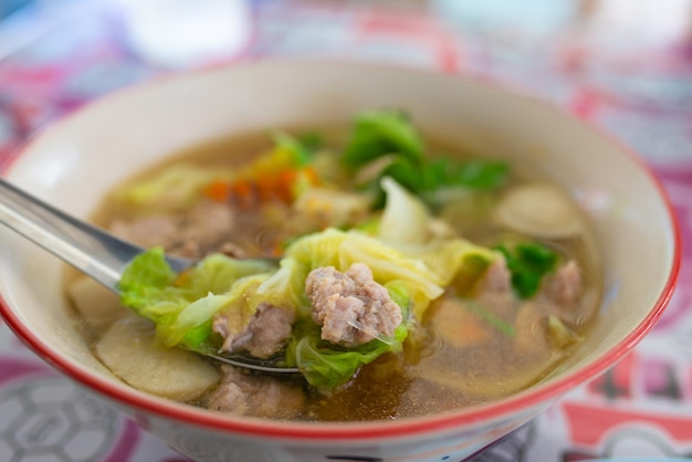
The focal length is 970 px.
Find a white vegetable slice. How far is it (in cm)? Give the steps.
Position in the image: (154, 361)
Edges: (102, 337), (208, 388)
Span in the image = √((208 − 102)² + (388 − 337)²) = 118 px
Physical span ≈ 2.7 cm
Distance = focal length × physical span ÷ span in the image = 970 × 2.7 ÷ 118 = 22.2 cm
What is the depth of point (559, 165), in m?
0.285
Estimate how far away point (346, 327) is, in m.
0.211
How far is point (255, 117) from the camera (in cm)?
32.3
